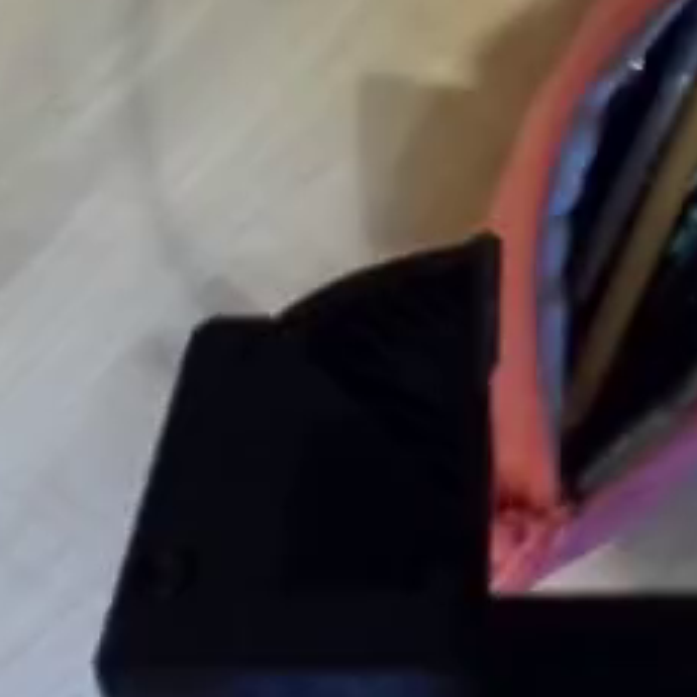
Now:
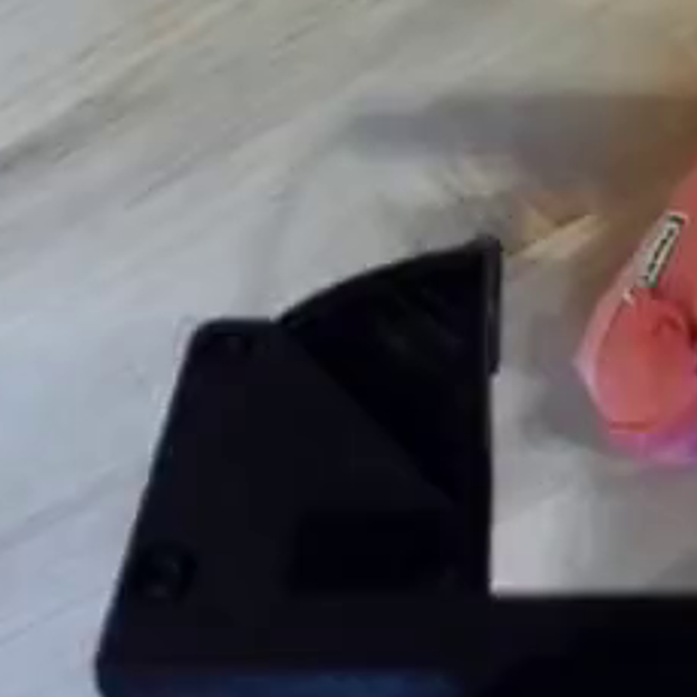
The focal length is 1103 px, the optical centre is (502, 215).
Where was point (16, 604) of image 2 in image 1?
out of view
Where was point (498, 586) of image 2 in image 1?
out of view
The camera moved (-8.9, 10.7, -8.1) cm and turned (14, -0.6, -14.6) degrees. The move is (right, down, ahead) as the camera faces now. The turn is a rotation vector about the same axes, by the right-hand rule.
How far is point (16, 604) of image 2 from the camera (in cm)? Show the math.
In image 1: out of view, so can't triangulate
Depth by eye ≈ 43.9 cm
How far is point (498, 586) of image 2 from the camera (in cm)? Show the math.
In image 1: out of view, so can't triangulate
Depth by eye ≈ 43.2 cm
